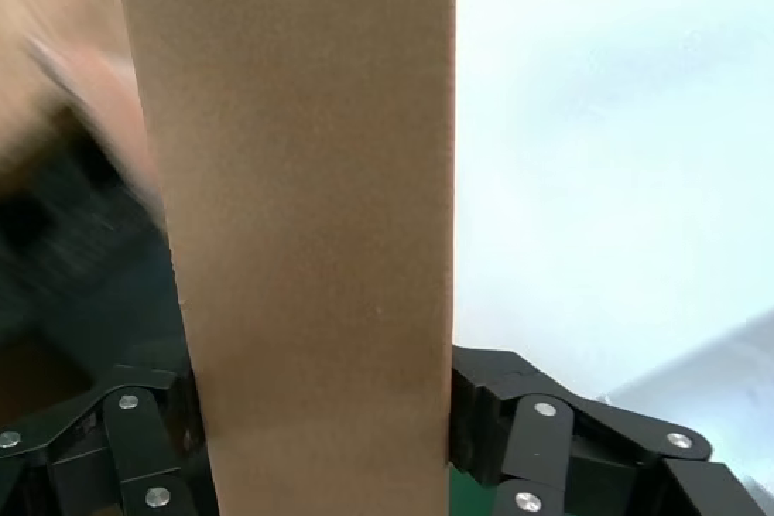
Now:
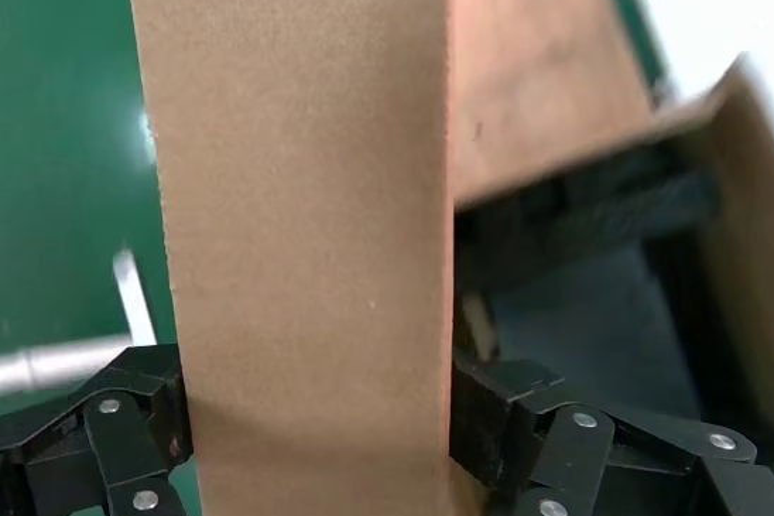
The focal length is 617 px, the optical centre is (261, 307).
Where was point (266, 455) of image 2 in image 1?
moved
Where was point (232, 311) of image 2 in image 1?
moved
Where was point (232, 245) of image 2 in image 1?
moved
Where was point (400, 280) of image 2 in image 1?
moved
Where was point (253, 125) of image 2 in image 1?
moved
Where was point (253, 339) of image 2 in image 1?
moved
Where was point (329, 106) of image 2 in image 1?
moved
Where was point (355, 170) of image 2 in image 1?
moved
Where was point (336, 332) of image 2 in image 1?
moved
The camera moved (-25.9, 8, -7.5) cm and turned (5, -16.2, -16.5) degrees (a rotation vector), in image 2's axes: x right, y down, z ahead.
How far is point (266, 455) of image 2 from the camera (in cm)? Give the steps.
Same point in image 1: it moved, so can't triangulate
Depth by eye ≈ 13.6 cm
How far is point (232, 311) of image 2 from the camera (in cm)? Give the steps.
Same point in image 1: it moved, so can't triangulate
Depth by eye ≈ 12.5 cm
